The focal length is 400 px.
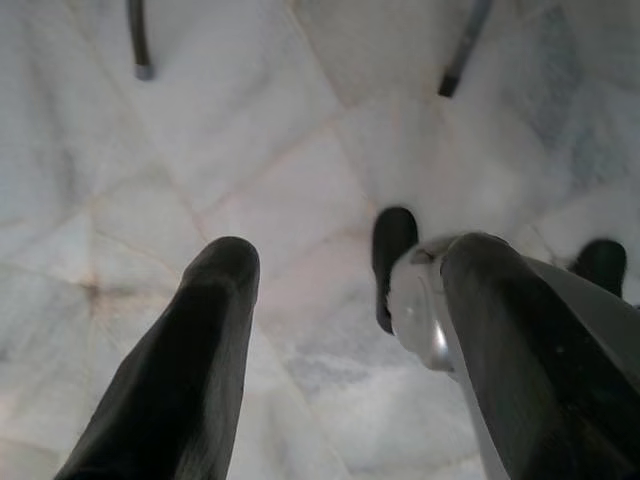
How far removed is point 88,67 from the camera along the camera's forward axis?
59.3 centimetres

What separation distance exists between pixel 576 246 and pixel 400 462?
0.44 m

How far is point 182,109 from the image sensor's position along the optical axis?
1.953ft

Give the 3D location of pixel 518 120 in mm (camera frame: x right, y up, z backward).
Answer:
(283, 178, -573)

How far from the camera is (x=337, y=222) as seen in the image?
60.9cm

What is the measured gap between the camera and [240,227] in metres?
0.62

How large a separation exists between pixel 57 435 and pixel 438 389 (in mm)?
643

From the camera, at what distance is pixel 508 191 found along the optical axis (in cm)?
58.9

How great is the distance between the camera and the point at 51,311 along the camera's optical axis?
65.4 centimetres

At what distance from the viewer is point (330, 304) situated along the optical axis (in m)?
0.63

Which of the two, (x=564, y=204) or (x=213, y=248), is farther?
(x=564, y=204)

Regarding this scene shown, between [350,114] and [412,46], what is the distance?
127mm

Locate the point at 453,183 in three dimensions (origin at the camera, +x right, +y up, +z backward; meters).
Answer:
(0.195, 0.090, -0.591)

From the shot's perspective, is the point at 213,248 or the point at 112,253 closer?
the point at 213,248

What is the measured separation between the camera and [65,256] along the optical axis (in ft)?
2.10

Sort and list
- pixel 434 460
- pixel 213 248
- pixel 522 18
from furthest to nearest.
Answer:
pixel 434 460, pixel 522 18, pixel 213 248

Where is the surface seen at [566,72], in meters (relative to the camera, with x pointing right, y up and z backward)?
(0.345, 0.242, -0.559)

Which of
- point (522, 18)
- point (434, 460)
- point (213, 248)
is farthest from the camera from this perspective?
point (434, 460)

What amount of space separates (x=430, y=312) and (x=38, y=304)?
25.99 inches

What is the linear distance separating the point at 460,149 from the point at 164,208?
1.488 ft

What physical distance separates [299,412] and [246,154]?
416 mm

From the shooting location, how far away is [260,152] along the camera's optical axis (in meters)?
0.60

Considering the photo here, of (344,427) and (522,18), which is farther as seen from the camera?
(344,427)
